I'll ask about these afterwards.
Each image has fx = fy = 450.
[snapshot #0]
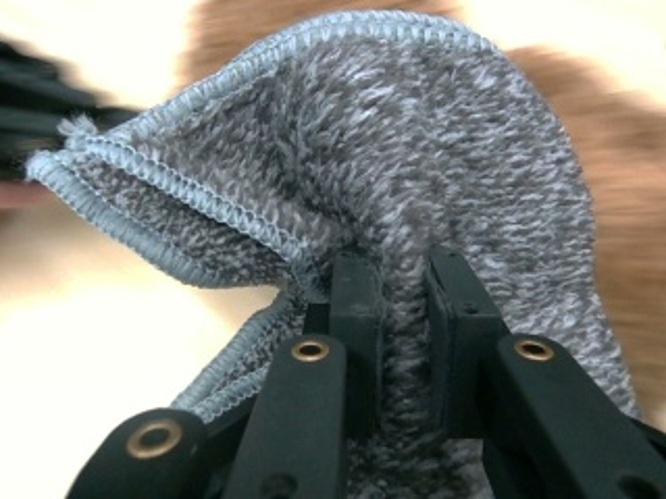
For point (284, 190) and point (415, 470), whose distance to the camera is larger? point (284, 190)
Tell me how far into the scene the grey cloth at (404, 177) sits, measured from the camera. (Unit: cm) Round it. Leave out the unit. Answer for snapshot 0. 10
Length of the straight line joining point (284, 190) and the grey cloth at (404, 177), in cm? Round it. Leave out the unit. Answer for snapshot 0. 3
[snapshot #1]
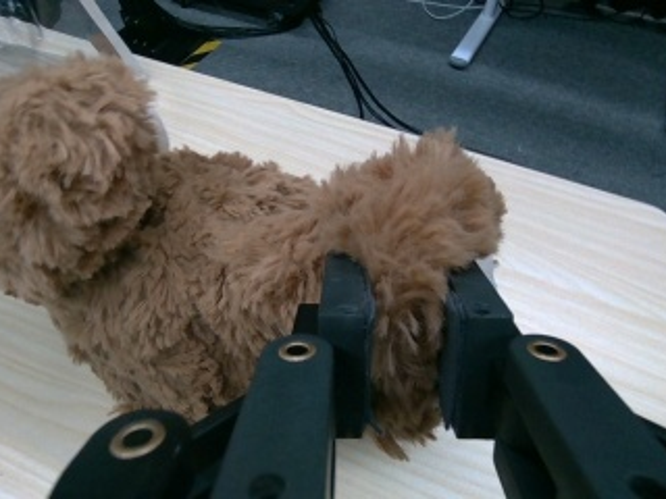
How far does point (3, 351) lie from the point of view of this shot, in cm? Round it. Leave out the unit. 32
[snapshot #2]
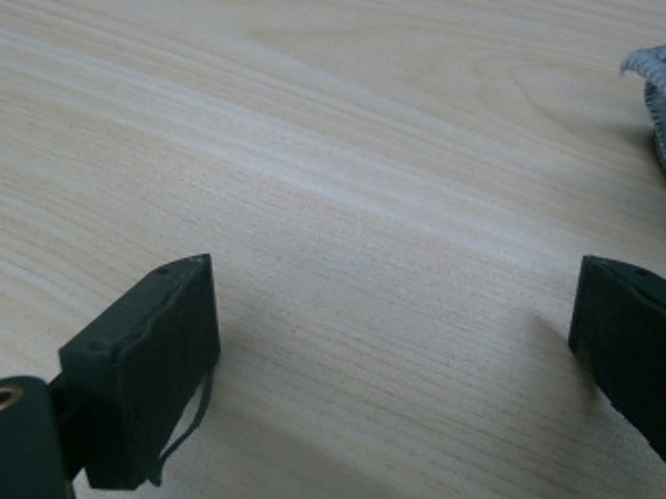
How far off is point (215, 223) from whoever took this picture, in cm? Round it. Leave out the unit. 12
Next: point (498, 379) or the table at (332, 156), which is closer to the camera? point (498, 379)
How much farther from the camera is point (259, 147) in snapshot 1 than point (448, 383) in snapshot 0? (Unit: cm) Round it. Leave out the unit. 36
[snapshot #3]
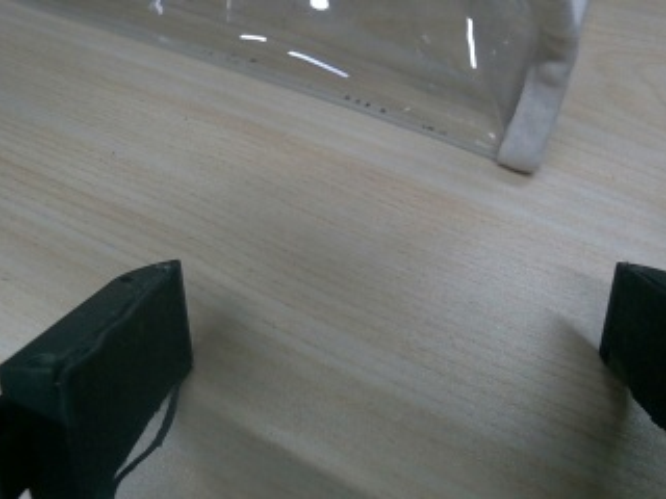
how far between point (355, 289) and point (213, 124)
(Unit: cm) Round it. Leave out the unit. 7
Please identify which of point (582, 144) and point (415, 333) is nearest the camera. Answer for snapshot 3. point (415, 333)
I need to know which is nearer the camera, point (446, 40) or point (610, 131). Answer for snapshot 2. point (610, 131)
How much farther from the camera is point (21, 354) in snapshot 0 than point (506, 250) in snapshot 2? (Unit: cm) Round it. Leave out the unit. 11
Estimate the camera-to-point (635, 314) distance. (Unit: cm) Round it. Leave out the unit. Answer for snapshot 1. 33
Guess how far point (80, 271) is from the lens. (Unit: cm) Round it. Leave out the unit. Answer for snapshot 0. 25
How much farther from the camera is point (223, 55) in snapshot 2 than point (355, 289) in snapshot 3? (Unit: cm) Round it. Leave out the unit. 5
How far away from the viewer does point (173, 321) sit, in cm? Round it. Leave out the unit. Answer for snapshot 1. 17
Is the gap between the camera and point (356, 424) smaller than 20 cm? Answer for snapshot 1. yes
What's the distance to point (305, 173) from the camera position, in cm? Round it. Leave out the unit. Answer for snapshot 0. 11
